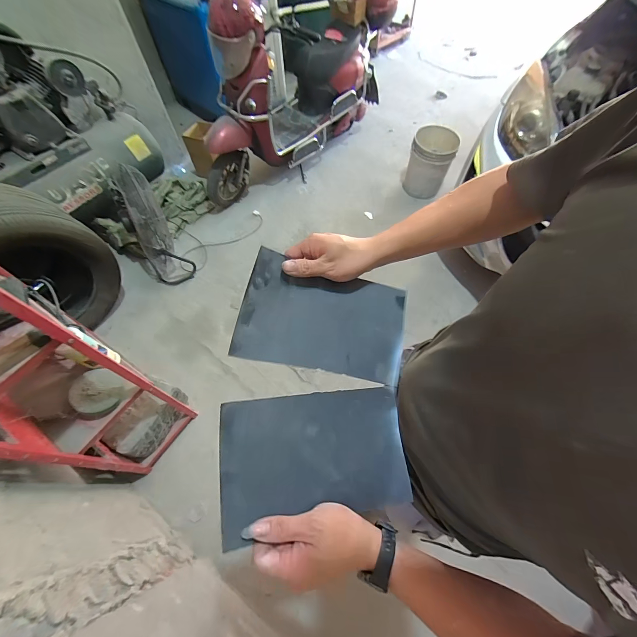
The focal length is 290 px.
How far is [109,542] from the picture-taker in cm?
83.8

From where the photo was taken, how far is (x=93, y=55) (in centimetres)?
158.2

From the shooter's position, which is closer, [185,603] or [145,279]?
[185,603]

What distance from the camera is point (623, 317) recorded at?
170 millimetres

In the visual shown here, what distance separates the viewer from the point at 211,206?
1.997 m

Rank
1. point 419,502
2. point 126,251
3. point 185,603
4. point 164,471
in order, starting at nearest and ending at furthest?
point 419,502, point 185,603, point 164,471, point 126,251

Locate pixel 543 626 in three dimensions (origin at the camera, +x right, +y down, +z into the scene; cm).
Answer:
(21.7, 29.8, 28.5)

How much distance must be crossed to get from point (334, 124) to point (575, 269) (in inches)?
91.66

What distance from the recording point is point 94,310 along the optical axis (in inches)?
59.08

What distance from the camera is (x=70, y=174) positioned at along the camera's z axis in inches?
60.25

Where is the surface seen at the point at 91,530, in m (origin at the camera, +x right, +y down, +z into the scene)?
(-0.639, 0.596, 0.829)

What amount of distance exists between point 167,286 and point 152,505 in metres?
1.090

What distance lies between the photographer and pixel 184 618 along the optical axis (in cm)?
77.1

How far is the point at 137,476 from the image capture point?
1241 mm

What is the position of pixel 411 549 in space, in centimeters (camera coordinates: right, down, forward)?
(10.2, 25.3, 32.3)

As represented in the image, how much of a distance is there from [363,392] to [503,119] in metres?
1.498

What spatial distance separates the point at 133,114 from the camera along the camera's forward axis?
172.5 cm

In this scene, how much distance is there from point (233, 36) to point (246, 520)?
5.746ft

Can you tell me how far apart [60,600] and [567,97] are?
224.2 centimetres

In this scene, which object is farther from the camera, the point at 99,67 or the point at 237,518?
the point at 99,67

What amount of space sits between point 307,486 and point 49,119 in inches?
77.92

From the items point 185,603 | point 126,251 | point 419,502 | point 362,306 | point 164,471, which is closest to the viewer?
point 362,306
